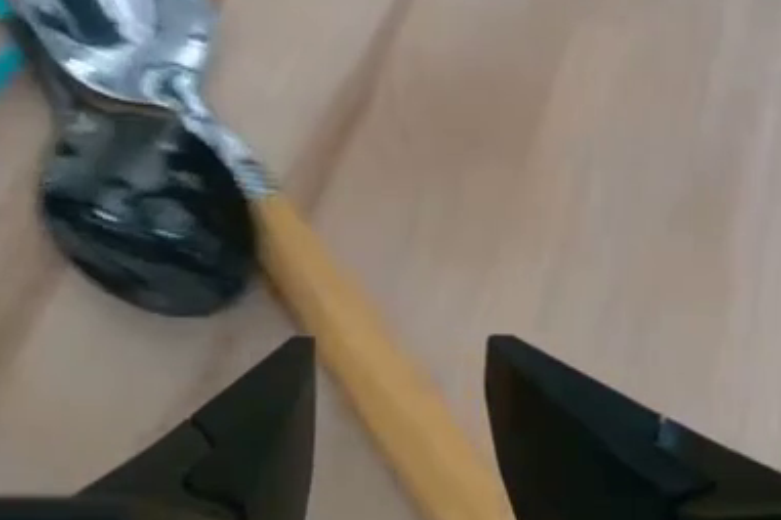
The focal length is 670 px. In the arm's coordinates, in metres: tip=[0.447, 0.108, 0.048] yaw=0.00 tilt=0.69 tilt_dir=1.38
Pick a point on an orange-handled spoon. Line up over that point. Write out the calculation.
Orange-handled spoon: at (290, 293)
Going straight down, the gripper lands at: (349, 389)
Error right in the picture ≈ -0.014 m
Error up in the picture ≈ 0.022 m
Picture right, in the arm's axes = (cos(yaw), sin(yaw)) = (cos(0.00), sin(0.00)) = (1.000, 0.000)
Picture up, in the arm's axes = (-sin(yaw), cos(yaw)) = (0.000, 1.000)
Move = error right * picture right + error up * picture up = -0.014 * (1.000, 0.000) + 0.022 * (0.000, 1.000) = (-0.014, 0.022) m
Target = tip + move = (0.447, 0.108) + (-0.014, 0.022) = (0.433, 0.130) m
Distance to move = sqrt((-0.014)^2 + 0.022^2) = 0.026 m
Lined up already (within 0.02 m)? 0.026 >= 0.02, so no
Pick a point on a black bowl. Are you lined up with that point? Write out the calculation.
Black bowl: at (148, 228)
Going straight down, the gripper lands at: (349, 389)
Error right in the picture ≈ -0.045 m
Error up in the picture ≈ 0.030 m
Picture right, in the arm's axes = (cos(yaw), sin(yaw)) = (cos(0.00), sin(0.00)) = (1.000, 0.000)
Picture up, in the arm's axes = (-sin(yaw), cos(yaw)) = (0.000, 1.000)
Move = error right * picture right + error up * picture up = -0.045 * (1.000, 0.000) + 0.030 * (0.000, 1.000) = (-0.045, 0.030) m
Target = tip + move = (0.447, 0.108) + (-0.045, 0.030) = (0.402, 0.138) m
Distance to move = sqrt((-0.045)^2 + 0.030^2) = 0.054 m
Lined up (within 0.02 m)? 0.054 >= 0.02, so no
